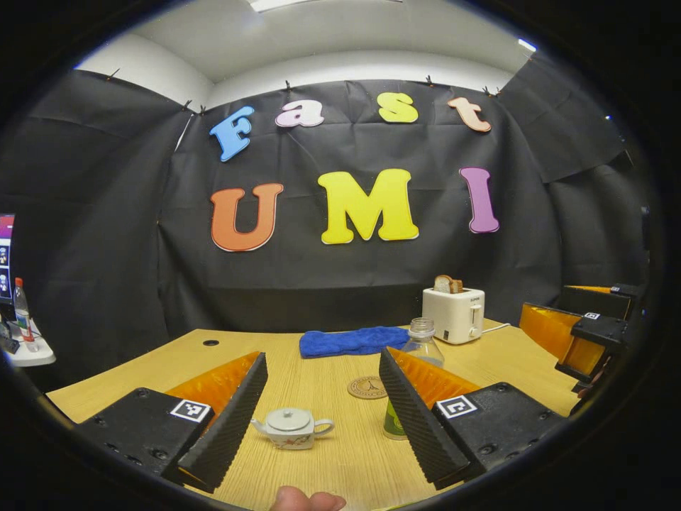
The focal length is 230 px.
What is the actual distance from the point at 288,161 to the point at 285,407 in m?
0.924

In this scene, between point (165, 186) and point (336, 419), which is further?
point (165, 186)

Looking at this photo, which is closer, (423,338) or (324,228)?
(423,338)

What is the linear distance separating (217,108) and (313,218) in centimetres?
105.4

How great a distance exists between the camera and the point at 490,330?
21.56 inches

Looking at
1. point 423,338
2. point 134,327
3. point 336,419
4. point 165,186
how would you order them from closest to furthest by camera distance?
point 423,338, point 336,419, point 134,327, point 165,186

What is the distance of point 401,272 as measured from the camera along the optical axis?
0.737 m

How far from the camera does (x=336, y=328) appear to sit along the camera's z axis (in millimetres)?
728

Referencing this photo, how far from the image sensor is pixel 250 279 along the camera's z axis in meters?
0.747

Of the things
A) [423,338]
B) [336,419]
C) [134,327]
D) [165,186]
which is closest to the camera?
[423,338]

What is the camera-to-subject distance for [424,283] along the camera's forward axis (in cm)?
72.7

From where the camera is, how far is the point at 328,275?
74.2cm

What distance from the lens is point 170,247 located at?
0.752 metres

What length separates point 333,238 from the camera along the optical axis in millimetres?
768

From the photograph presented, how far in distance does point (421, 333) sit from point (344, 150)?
85.1 centimetres

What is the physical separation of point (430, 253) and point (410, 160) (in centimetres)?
43.0

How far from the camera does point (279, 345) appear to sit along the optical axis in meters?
0.575

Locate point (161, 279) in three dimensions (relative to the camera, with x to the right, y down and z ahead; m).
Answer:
(-0.726, 0.105, 0.709)

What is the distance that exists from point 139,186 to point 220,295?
658mm

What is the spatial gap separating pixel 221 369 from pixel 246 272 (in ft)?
2.314

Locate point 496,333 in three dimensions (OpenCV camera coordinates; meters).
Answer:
(0.471, 0.254, 0.516)

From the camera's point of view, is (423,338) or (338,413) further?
(338,413)

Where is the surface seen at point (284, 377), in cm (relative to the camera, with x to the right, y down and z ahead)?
(-10.9, 28.3, 39.2)
